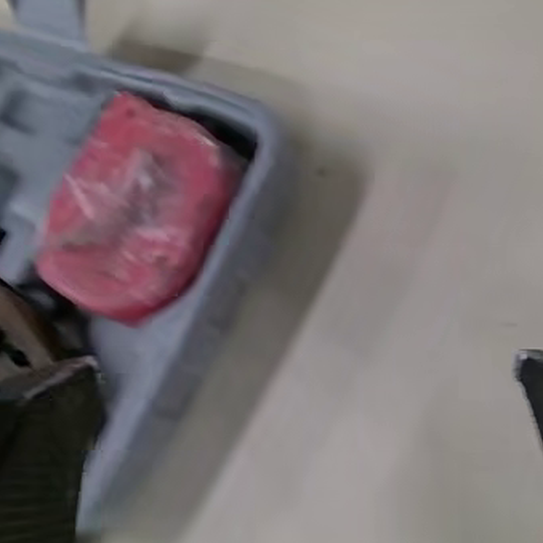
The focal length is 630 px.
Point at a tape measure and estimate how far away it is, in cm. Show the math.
Location: (136, 202)
Edge pixels: (88, 309), (184, 117)
Size in pixels = sqrt((184 - 88)^2 + (309 - 117)^2) = 215 px
Real size: about 5.5 cm
Distance = focal length * real size / size in pixels = 630 * 5.5 / 215 = 16.1 cm
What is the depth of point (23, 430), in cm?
7.0
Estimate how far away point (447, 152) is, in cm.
14.3
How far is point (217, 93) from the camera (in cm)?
15.8
